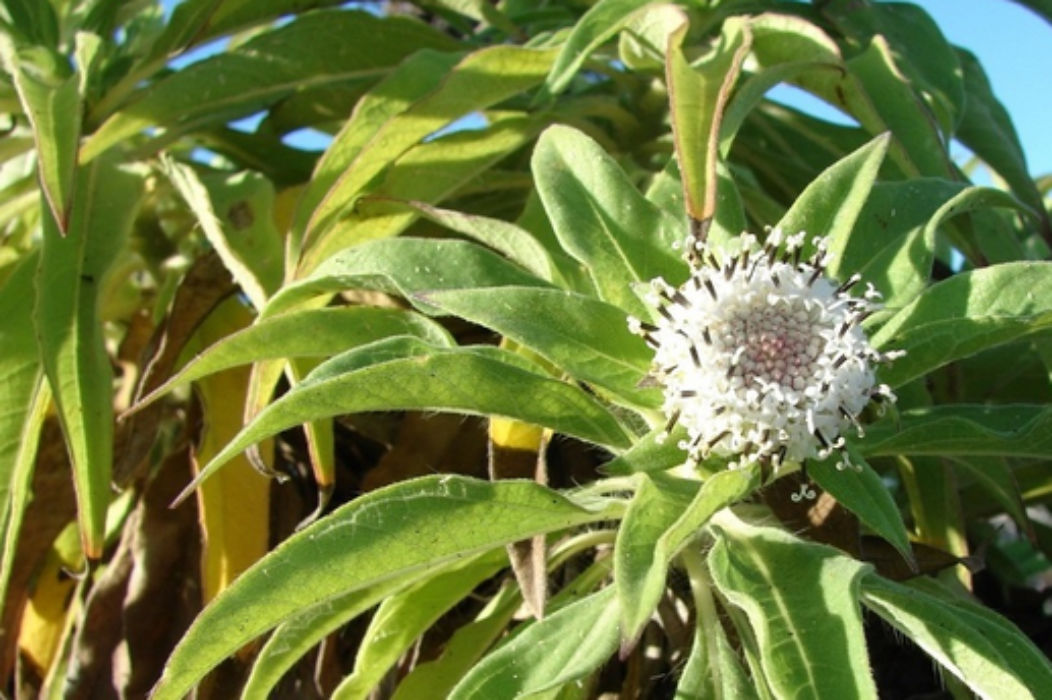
Query: What distance is the sunlit leaf at (432, 391) from the camera at? Reply in plain English.
Result: It's roughly 27.3 cm from the lens.
Query: What's the distance to the surface at (766, 440) from the camera position? Reply in plain English.
Result: It's 28.1 cm away.
Query: is the camera less than 27 cm away from the surface at (184, 320)
Result: No
Query: Estimate how far from the lens the surface at (62, 139) is. Reply in plain English.
Result: Approximately 33.3 cm.
Query: What's the spatial distance between the sunlit leaf at (432, 391) and the surface at (184, 320)? Reply in plain English.
Result: ~11.3 cm
Query: Can you estimate how far the surface at (766, 440) is from the surface at (62, 139)? Reply in plain English.
Result: Somewhere around 13.4 cm.
Query: please estimate depth for the surface at (481, 501)
Reply in plain English.
Result: Maybe 27.5 cm.
